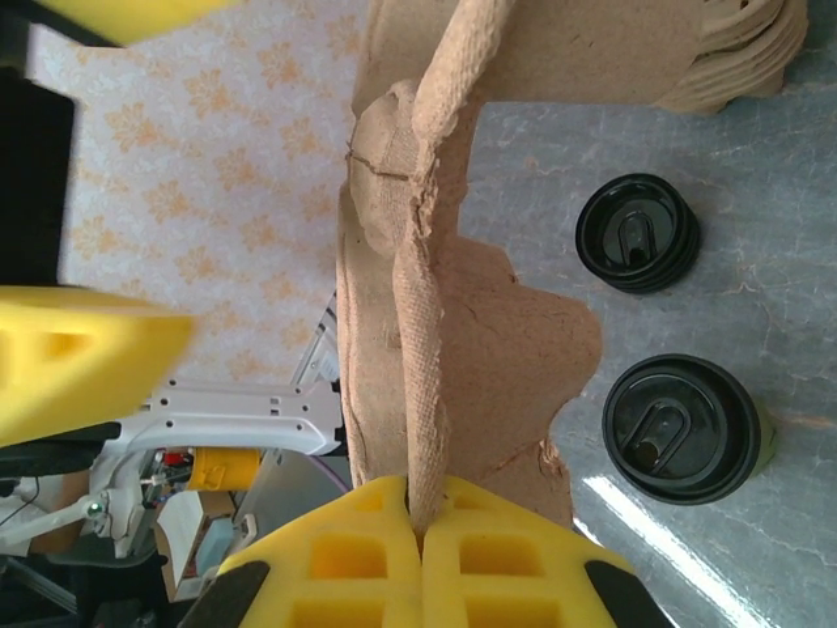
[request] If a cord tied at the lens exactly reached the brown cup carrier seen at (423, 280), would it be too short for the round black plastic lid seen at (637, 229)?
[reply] Yes
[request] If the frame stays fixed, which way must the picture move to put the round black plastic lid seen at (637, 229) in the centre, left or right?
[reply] Left
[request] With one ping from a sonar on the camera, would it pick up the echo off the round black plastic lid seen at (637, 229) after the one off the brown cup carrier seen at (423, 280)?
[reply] Yes
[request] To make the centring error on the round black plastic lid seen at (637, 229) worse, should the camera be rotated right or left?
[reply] Left
